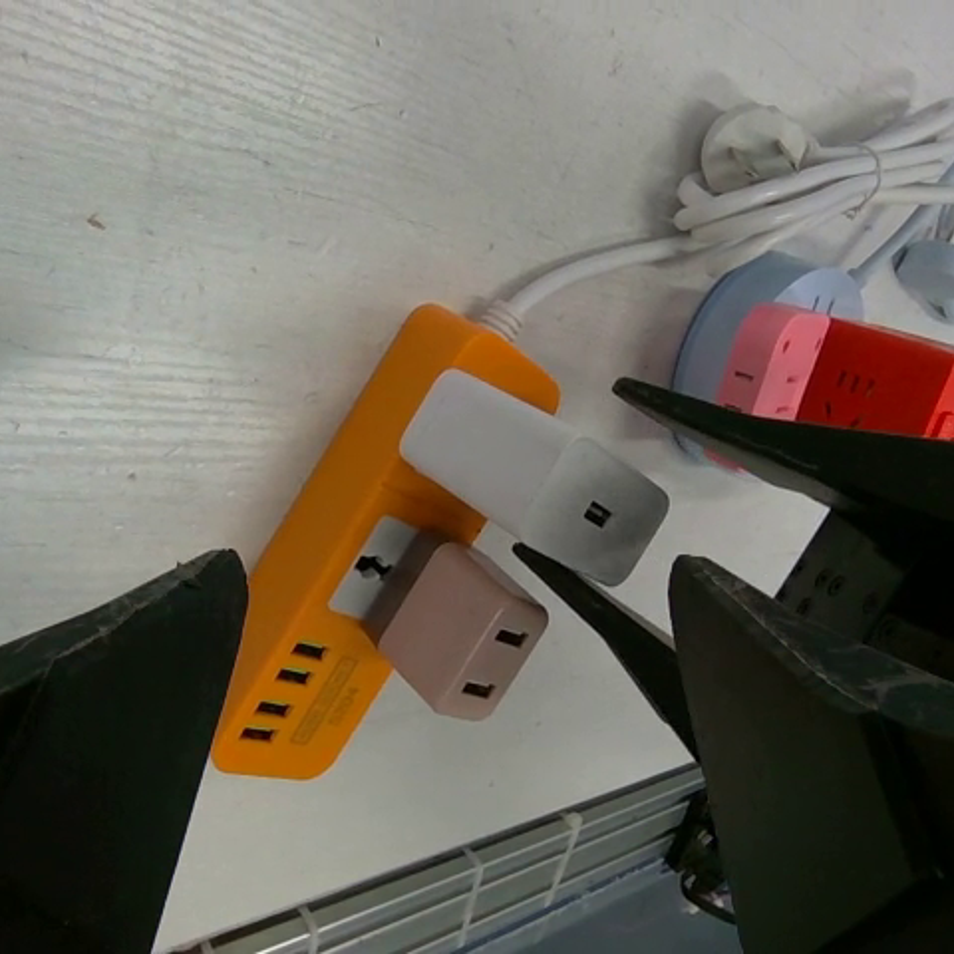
**Question:** how far in front of the tool tip is the red cube socket, along the approach
**Answer:** About 16 cm

**Question:** how far do I still have to push forward to be even with the orange power strip
**Answer:** About 3 cm

**Question:** Is the orange power strip leftwards compared to the claw?
**Answer:** Yes

